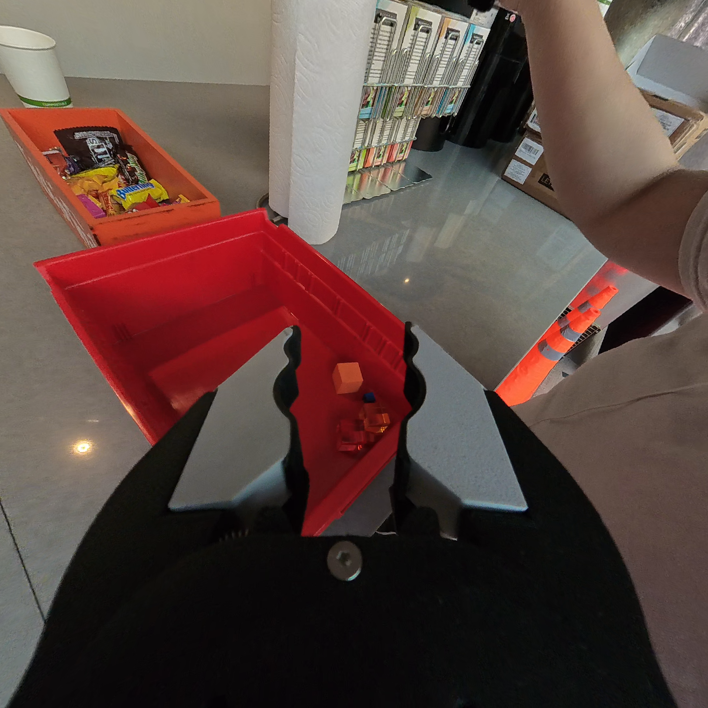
**camera to the spot at pixel <552, 119> distance pls**
around 32.7 centimetres

**Tell me how far into the scene the spot at pixel <623, 690> sits, measured from the camera.**
around 4.0 centimetres

**Distance from camera to the spot at pixel <350, 176>: does it exceed 110 centimetres? Reply YES or NO.**
NO

**Could you estimate how far the spot at pixel <252, 527> is from the camera?**
around 6.8 centimetres

**How far back is the spot at pixel <170, 94> relative to the spot at pixel <106, 444>, as seen by the camera?**
around 46.5 centimetres

**How far are the spot at pixel <552, 119> and the spot at pixel <14, 643> from each other?**
around 63.0 centimetres

**How far from the camera would you say the spot at pixel <14, 643> is?**
around 18.5 centimetres

